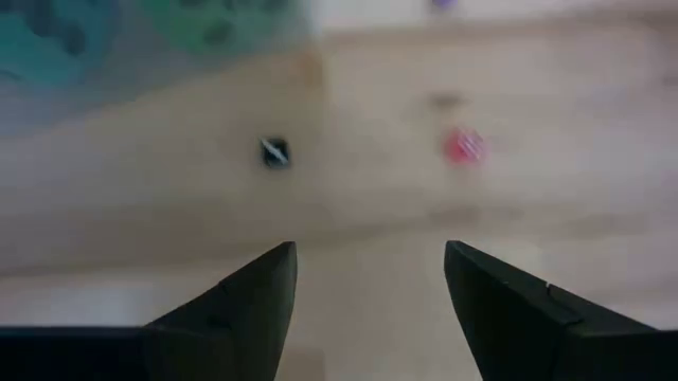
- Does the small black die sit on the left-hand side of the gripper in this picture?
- Yes.
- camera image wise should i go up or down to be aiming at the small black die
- Up.
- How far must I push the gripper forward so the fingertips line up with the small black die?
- ~3.7 inches.
